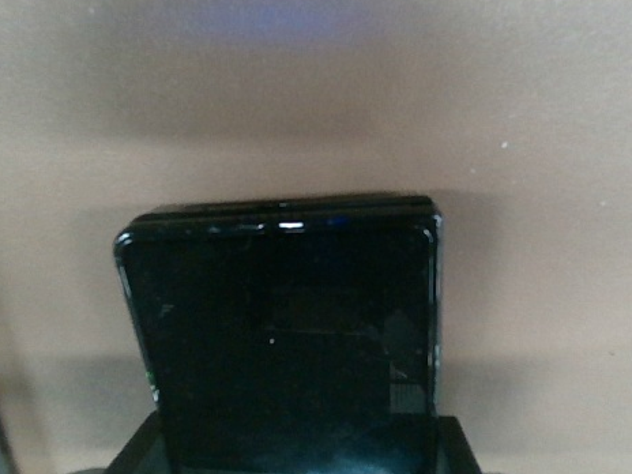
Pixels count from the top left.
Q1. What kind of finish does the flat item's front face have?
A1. Smooth and glossy, with faint reflections

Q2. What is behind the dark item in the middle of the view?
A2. A plain beige-brown surface

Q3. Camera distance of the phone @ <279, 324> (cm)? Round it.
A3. About 12 cm

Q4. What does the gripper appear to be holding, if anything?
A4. It appears to be holding a shiny black, flat object with rounded corners between its fingers.

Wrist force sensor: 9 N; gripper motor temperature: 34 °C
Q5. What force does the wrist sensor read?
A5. The wrist force sensor reads 9 N.

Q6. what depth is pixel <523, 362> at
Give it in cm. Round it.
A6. About 14 cm

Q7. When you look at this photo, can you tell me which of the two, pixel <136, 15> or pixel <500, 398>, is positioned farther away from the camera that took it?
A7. Pixel <500, 398>

